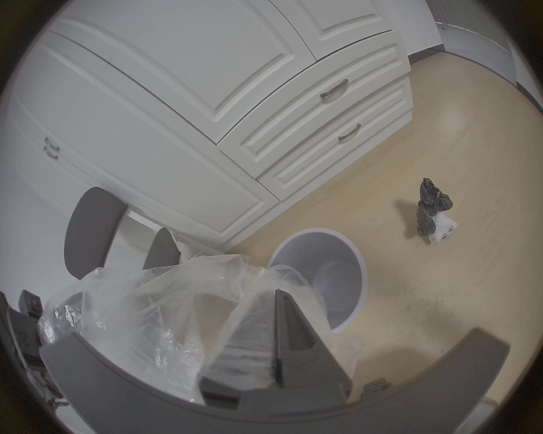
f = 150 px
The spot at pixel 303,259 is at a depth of 38.6 cm.
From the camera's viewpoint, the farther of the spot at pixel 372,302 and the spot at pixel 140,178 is the spot at pixel 140,178.
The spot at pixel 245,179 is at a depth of 53.3 cm.
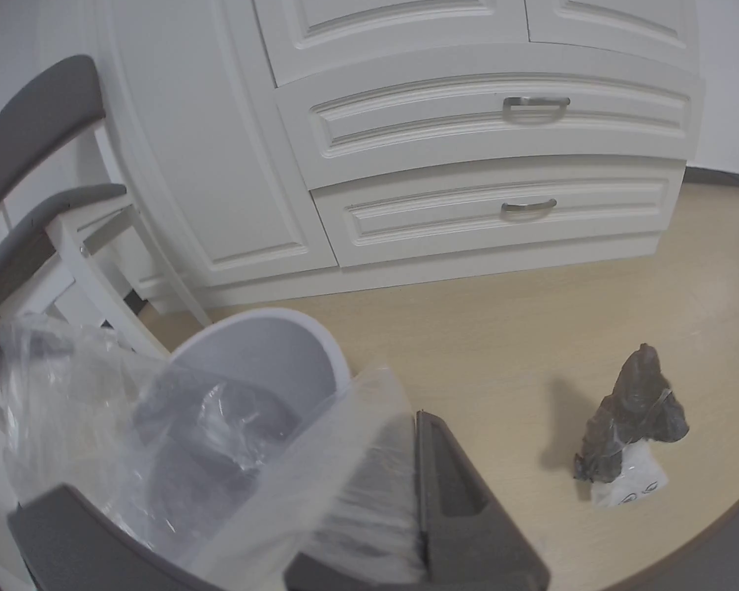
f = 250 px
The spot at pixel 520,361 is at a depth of 36.3 cm.
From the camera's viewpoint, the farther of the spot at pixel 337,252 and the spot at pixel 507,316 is the spot at pixel 337,252.
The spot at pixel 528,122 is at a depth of 29.2 cm.
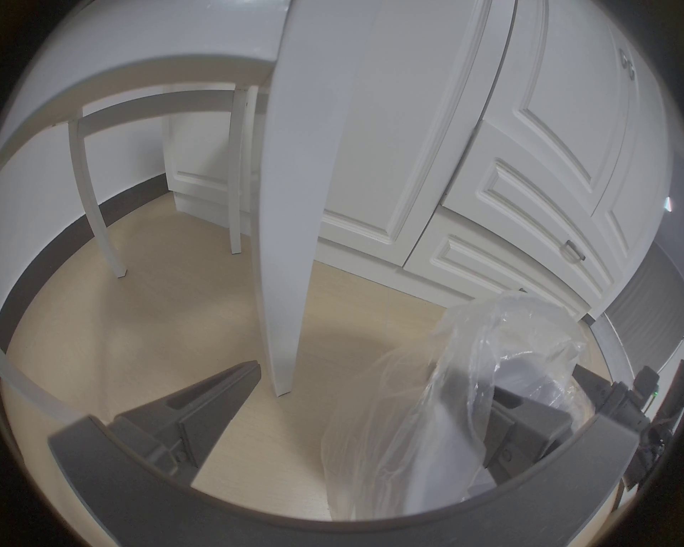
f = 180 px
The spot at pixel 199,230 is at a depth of 48.2 cm.
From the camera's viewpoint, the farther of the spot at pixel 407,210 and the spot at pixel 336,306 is the spot at pixel 336,306.
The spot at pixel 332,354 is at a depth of 33.4 cm.
